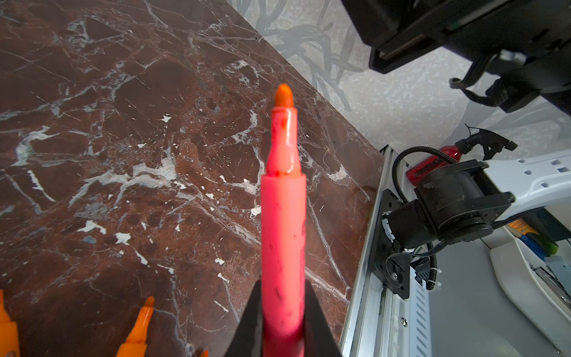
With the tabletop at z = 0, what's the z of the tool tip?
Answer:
0.11 metres.
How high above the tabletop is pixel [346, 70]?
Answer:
0.06 metres.
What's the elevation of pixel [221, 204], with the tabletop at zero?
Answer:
0.00 metres.
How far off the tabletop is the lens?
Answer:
0.20 metres.
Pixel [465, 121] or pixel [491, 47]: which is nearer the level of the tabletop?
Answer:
Pixel [465, 121].
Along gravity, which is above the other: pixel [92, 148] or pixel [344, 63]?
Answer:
Pixel [344, 63].
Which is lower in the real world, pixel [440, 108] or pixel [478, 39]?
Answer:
Pixel [440, 108].
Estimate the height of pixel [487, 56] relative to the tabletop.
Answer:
0.22 metres.
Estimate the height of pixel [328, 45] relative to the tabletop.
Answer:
0.08 metres.
